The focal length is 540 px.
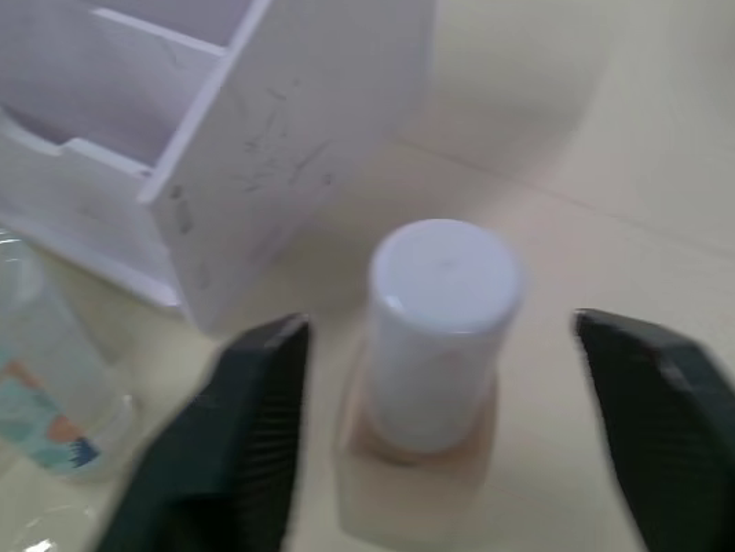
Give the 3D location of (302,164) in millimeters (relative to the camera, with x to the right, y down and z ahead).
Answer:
(-25, -43, 212)

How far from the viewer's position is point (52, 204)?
197 mm

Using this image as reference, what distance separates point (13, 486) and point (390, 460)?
12.8 cm

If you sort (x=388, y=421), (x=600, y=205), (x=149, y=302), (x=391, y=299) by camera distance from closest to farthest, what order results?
(x=391, y=299) < (x=388, y=421) < (x=149, y=302) < (x=600, y=205)

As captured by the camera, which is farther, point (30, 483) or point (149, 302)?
point (149, 302)

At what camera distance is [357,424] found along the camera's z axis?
111mm

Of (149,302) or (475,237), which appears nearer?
(475,237)

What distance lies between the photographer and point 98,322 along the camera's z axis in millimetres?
204

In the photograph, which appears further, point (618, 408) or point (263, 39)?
point (263, 39)

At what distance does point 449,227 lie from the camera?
0.276 ft

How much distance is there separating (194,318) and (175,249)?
0.114ft

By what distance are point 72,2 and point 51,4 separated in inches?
0.40

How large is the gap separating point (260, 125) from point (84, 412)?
0.327 ft

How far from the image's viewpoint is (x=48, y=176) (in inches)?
7.27

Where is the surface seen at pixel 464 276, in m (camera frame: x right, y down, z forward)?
(0.014, 0.000, 0.079)

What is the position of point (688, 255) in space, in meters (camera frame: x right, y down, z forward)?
(0.145, -0.009, 0.235)

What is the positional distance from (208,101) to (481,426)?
11.3cm

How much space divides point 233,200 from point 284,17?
5.9cm

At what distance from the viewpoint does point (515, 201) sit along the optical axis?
10.00 inches

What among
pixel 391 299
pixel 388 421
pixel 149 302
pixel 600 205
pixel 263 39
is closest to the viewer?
pixel 391 299

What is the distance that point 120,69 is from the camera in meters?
0.214

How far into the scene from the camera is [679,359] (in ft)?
0.234

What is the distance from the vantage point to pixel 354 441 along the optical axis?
111 millimetres
